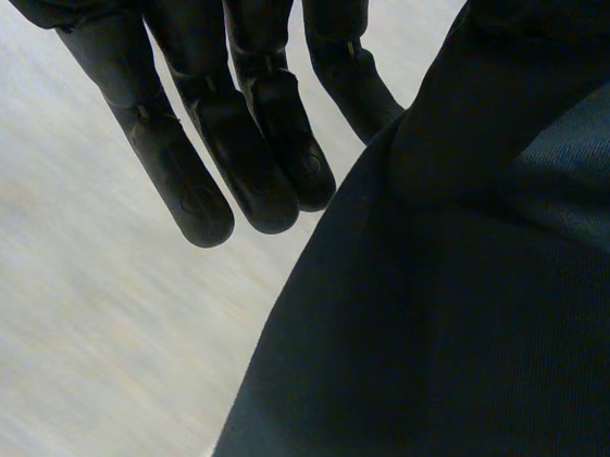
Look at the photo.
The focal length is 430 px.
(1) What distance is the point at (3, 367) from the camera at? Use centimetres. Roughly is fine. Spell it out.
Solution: Fifty centimetres.
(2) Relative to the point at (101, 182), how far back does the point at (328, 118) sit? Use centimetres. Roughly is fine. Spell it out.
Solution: Nine centimetres.
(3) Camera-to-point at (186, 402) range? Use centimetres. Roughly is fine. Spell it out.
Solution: Fifty-five centimetres.
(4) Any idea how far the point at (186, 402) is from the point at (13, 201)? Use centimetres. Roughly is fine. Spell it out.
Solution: Thirty-two centimetres.
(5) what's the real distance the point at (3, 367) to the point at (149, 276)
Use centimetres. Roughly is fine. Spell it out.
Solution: Nineteen centimetres.
